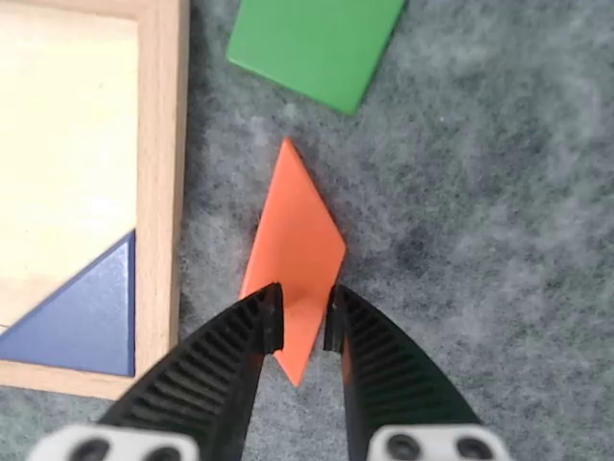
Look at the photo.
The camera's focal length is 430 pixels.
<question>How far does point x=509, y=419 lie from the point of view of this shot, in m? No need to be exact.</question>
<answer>0.15</answer>
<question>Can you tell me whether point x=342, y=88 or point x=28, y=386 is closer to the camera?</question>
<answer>point x=342, y=88</answer>
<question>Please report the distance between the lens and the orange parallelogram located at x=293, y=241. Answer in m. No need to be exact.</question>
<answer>0.13</answer>
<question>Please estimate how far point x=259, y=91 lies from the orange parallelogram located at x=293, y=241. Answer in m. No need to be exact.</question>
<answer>0.04</answer>
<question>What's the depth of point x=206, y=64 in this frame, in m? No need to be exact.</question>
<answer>0.12</answer>
